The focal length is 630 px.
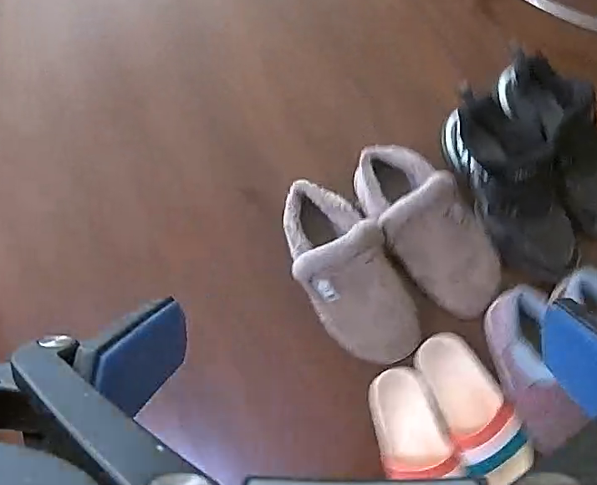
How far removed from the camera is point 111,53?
105.6cm

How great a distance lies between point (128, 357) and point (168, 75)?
97.3cm

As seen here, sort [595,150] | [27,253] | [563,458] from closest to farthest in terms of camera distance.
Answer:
[563,458] → [595,150] → [27,253]

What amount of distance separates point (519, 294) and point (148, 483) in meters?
0.741

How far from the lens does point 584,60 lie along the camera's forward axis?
90.4cm

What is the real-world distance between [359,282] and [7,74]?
31.05 inches

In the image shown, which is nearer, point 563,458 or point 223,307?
point 563,458

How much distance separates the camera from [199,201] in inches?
37.70

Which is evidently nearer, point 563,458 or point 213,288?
point 563,458

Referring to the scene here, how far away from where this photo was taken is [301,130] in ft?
3.140

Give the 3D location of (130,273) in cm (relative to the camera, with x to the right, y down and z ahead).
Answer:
(-26.3, 5.2, 94.8)

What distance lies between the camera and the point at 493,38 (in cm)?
94.1

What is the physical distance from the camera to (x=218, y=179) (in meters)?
0.961

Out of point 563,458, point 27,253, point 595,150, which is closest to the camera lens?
point 563,458

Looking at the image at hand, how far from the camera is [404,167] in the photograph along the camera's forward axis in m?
0.859

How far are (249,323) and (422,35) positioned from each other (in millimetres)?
533

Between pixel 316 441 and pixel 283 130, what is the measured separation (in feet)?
1.544

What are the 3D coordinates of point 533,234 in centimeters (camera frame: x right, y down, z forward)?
(31.0, -0.7, 78.4)

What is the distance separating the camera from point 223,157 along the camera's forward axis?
0.968 meters

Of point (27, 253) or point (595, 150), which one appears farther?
point (27, 253)

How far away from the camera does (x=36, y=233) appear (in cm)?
99.3

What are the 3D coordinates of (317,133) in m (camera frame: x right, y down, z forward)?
(0.028, -0.168, 0.952)

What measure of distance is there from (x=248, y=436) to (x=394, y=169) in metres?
0.436
